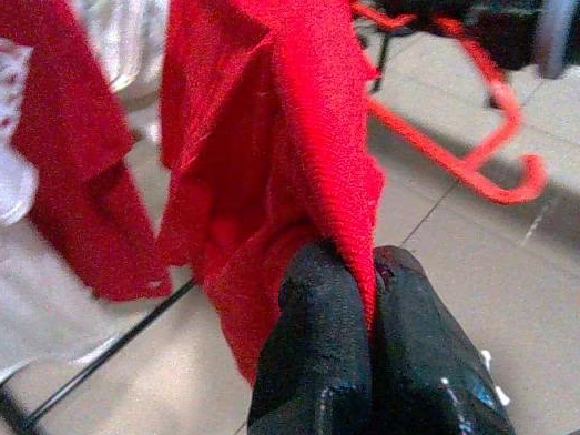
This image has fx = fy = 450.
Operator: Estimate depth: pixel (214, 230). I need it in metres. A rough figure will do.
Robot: 0.17 m.
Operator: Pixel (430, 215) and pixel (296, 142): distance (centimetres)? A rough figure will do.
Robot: 105 cm.
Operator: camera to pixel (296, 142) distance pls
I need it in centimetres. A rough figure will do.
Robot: 8 cm.
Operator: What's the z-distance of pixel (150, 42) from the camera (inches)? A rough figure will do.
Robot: 24 in.
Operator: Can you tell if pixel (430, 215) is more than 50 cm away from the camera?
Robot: Yes.
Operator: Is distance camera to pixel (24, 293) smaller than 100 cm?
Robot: Yes.
